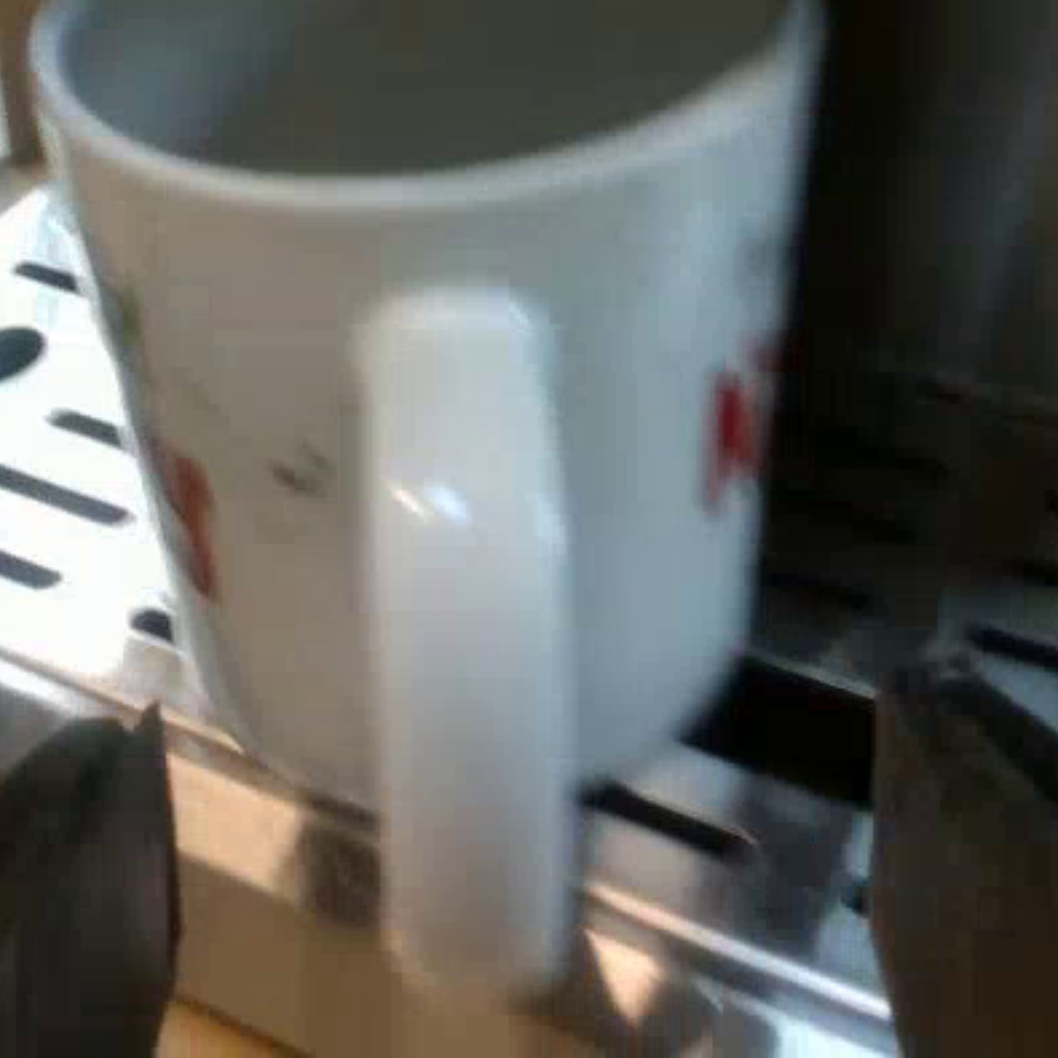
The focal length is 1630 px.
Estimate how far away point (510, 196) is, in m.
0.152
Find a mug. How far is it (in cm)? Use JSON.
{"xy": [462, 523], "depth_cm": 14.1}
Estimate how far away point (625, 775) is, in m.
0.215
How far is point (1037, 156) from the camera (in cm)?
23.2
